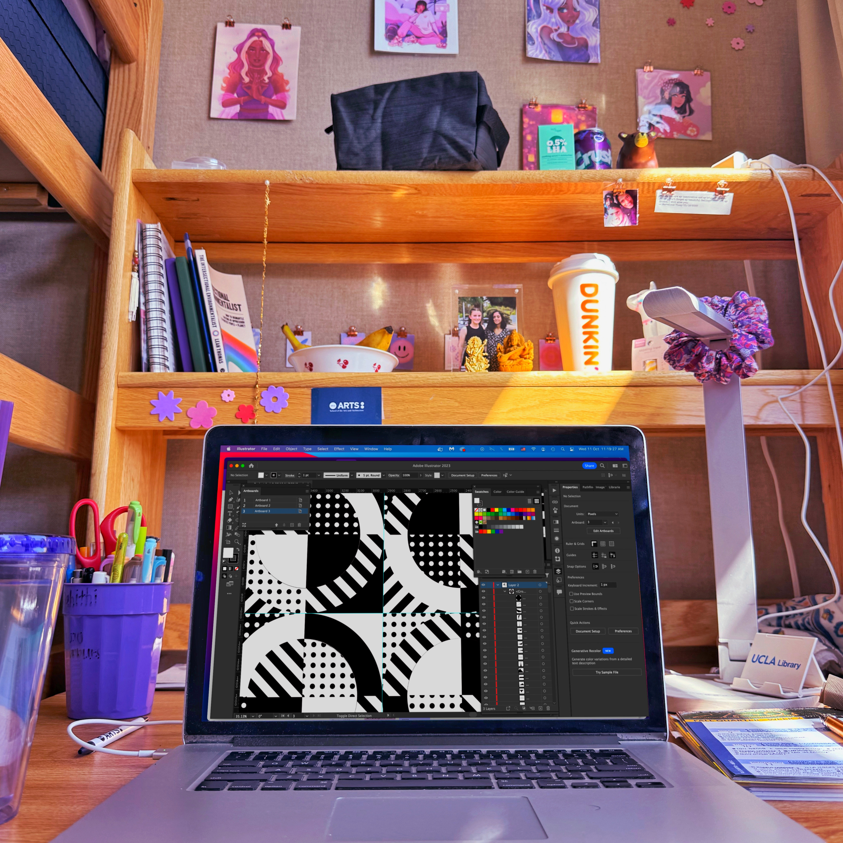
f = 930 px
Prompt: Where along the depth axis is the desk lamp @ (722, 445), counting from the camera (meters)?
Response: approximately 0.940 meters

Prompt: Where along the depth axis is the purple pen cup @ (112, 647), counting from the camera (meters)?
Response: approximately 0.795 meters

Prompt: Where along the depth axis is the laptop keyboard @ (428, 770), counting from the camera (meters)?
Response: approximately 0.626 meters

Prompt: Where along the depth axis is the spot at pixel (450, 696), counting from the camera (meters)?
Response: approximately 0.688 meters

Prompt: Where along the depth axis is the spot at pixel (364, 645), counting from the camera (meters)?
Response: approximately 0.699 meters

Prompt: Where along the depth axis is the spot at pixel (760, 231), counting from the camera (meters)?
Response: approximately 1.181 meters

